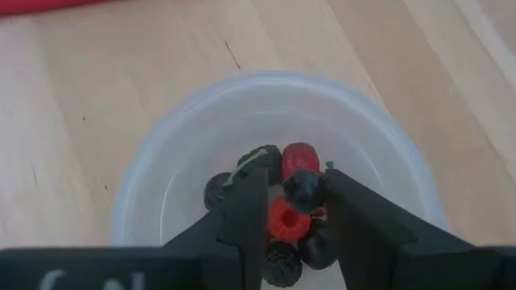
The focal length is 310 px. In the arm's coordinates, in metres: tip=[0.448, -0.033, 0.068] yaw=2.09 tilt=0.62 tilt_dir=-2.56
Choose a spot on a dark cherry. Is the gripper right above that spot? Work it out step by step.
Dark cherry: pixel (303, 190)
Spot straight below the gripper: (303, 188)
Offset right in the picture ≈ 0.000 m
Offset up in the picture ≈ -0.002 m
Picture right, in the arm's axes = (cos(yaw), sin(yaw)) = (cos(2.09), sin(2.09)) = (-0.496, 0.868)
Picture up, in the arm's axes = (-sin(yaw), cos(yaw)) = (-0.868, -0.496)
Move = offset right * picture right + offset up * picture up = 0.000 * (-0.496, 0.868) + (-0.002) * (-0.868, -0.496) = (0.002, 0.001) m
New position = tip + move = (0.448, -0.033) + (0.002, 0.001) = (0.450, -0.032) m
Distance to move = sqrt(0.002^2 + 0.001^2) = 0.002 m
Lined up (within 0.02 m)? 0.002 < 0.02, so yes
